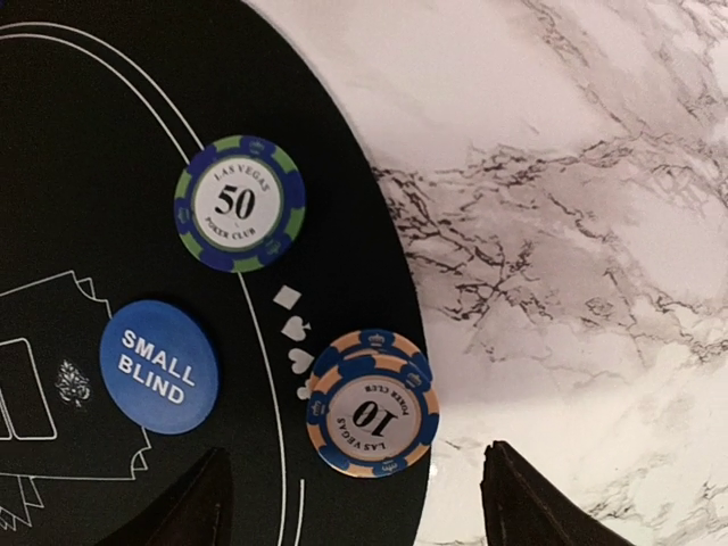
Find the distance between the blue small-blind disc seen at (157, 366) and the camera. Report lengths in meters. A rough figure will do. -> 0.12 metres.
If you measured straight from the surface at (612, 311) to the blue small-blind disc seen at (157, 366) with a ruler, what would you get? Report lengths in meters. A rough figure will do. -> 0.17 metres.
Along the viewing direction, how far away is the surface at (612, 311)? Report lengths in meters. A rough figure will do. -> 0.13 metres.
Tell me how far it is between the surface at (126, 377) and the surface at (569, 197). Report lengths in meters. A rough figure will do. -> 0.17 metres.
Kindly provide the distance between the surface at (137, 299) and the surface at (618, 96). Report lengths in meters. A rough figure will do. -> 0.20 metres.
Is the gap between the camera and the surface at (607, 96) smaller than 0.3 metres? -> Yep.
